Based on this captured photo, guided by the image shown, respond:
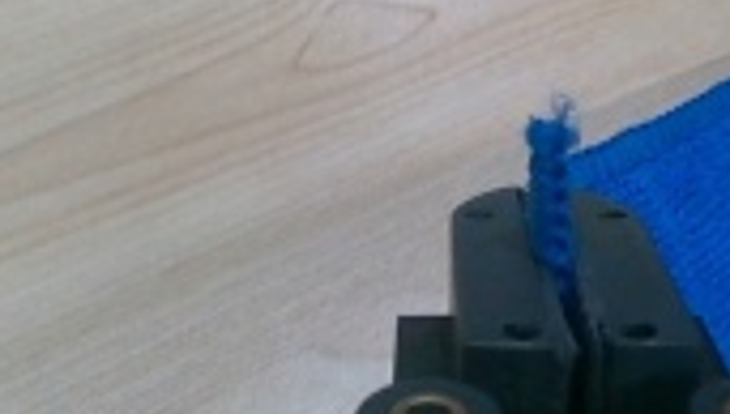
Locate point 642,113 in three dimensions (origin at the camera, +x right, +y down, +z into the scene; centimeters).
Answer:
(5.4, -1.8, 17.6)

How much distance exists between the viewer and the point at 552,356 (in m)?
0.080

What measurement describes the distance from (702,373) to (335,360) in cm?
7.7

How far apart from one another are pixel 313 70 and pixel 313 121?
0.039 feet

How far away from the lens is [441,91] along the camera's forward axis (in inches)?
6.90

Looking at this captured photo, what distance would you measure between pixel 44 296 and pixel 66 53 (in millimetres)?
49

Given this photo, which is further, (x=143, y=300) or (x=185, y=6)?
(x=185, y=6)

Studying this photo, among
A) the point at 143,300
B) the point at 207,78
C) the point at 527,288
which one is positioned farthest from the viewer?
the point at 207,78

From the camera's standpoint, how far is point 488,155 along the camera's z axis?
6.63 inches

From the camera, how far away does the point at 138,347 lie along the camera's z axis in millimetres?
146

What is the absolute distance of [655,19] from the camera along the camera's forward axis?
18.8cm

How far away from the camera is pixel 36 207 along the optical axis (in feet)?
0.517

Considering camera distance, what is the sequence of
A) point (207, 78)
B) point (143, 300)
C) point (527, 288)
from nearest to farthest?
point (527, 288)
point (143, 300)
point (207, 78)

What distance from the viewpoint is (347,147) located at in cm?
16.7

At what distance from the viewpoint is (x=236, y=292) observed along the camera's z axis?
15.2 cm

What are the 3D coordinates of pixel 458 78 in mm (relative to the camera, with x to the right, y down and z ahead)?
(18, -25, 177)

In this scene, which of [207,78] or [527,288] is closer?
[527,288]

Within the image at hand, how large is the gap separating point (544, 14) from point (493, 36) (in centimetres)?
1.3

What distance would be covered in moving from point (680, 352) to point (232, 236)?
93mm

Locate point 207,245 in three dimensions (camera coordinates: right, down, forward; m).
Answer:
(-0.026, 0.006, 0.156)

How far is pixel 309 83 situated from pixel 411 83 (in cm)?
1.9

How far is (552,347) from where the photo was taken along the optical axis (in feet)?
0.263
